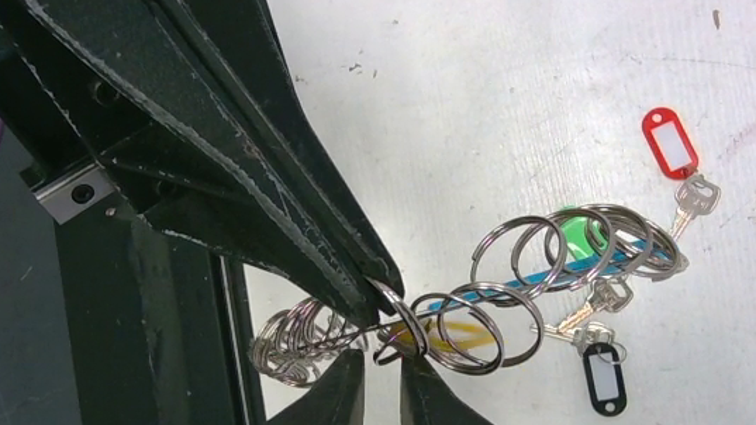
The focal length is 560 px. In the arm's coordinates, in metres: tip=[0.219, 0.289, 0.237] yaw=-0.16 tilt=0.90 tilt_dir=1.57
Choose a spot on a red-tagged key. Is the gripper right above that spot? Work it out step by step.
Red-tagged key: pixel (663, 130)
Going straight down, the gripper lands at: (456, 327)
Offset right in the picture ≈ 0.133 m
Offset up in the picture ≈ 0.128 m
Picture right, in the arm's axes = (cos(yaw), sin(yaw)) = (cos(-0.16), sin(-0.16)) = (0.987, -0.159)
Picture up, in the arm's axes = (-sin(yaw), cos(yaw)) = (0.159, 0.987)
Move = offset right * picture right + offset up * picture up = 0.133 * (0.987, -0.159) + 0.128 * (0.159, 0.987) = (0.152, 0.105) m
Target = tip + move = (0.219, 0.289) + (0.152, 0.105) = (0.371, 0.394) m
Length of the move = sqrt(0.152^2 + 0.105^2) = 0.185 m
Lined up (within 0.02 m)? 0.185 >= 0.02, so no
